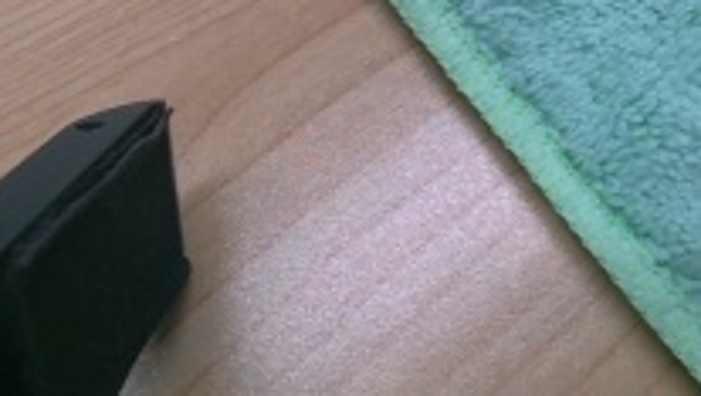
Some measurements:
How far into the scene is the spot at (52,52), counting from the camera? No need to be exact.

12 cm

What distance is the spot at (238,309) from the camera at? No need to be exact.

10 cm

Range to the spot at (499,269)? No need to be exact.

10 cm

